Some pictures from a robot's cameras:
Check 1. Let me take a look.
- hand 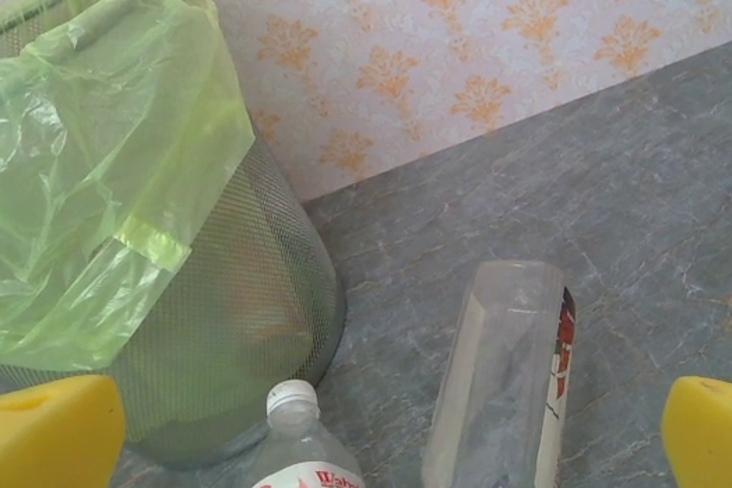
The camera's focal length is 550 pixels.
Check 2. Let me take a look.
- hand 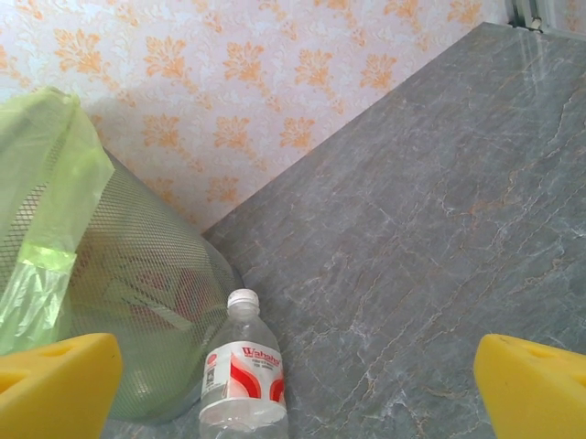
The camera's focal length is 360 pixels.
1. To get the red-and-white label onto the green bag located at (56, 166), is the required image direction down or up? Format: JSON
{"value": "up"}
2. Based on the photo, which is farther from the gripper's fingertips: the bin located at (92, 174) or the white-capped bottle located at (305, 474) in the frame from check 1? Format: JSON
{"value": "white-capped bottle"}
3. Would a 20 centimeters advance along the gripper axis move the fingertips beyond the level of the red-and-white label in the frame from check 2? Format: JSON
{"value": true}
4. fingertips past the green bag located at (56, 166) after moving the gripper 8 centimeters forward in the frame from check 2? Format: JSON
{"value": false}
